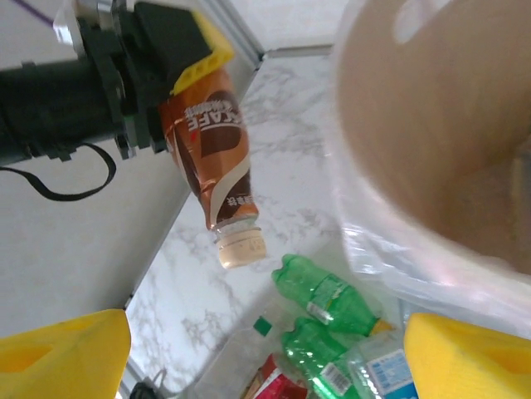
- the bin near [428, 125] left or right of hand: right
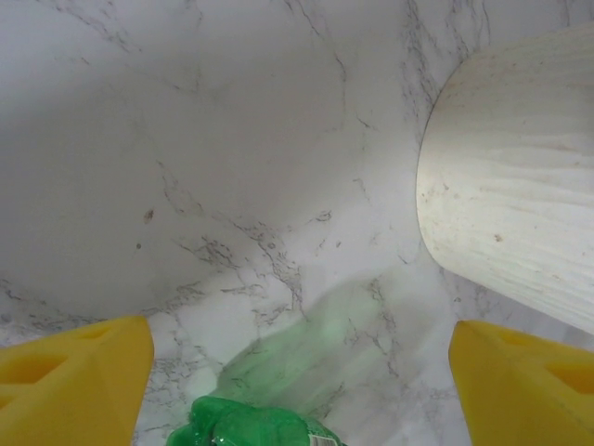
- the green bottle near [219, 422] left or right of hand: left
